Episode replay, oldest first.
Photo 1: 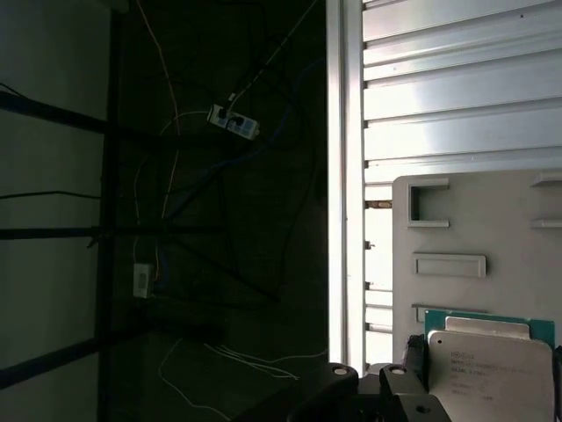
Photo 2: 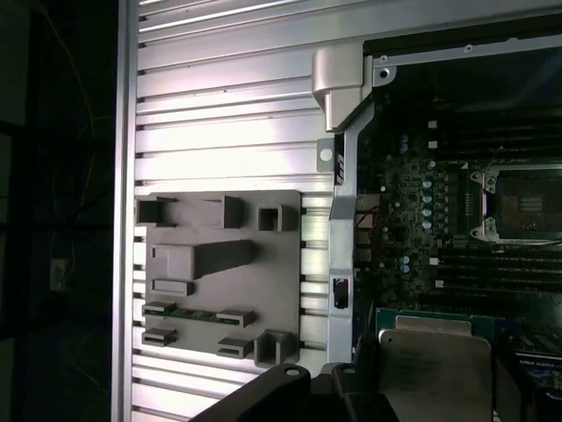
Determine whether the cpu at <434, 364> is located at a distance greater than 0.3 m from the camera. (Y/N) N
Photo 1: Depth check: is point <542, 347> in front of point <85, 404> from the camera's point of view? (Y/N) Y
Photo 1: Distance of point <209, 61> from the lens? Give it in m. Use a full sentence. Point <209, 61> sits 1.320 m from the camera.
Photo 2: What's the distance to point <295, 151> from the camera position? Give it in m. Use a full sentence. Along the camera's viewing axis, point <295, 151> is 0.388 m out.
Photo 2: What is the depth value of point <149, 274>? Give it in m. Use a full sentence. Point <149, 274> appears at a camera distance of 0.442 m.
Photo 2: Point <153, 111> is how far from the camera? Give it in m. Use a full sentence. The depth at point <153, 111> is 0.458 m.
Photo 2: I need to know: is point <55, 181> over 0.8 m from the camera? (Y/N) Y
